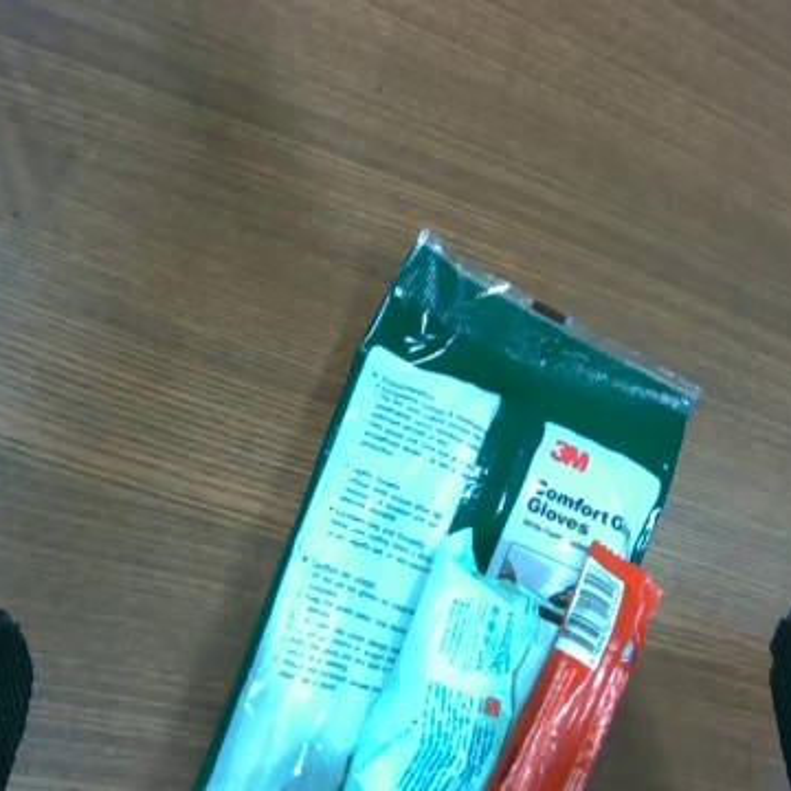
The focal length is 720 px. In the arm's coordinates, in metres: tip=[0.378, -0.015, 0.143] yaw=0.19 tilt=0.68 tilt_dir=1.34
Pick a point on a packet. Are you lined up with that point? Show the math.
Packet: at (563, 726)
Spot straight below the gripper: (251, 564)
Gap right in the picture ~ 0.090 m
Gap up in the picture ~ -0.046 m
Picture right, in the arm's axes = (cos(yaw), sin(yaw)) = (cos(0.19), sin(0.19)) = (0.982, 0.189)
Picture up, in the arm's axes = (-sin(yaw), cos(yaw)) = (-0.189, 0.982)
Move = gap right * picture right + gap up * picture up = 0.090 * (0.982, 0.189) + (-0.046) * (-0.189, 0.982) = (0.097, -0.028) m
New position = tip + move = (0.378, -0.015) + (0.097, -0.028) = (0.475, -0.043) m
Distance to move = sqrt(0.097**2 + (-0.028)**2) = 0.101 m
Lined up (within 0.02 m)? 0.101 >= 0.02, so no
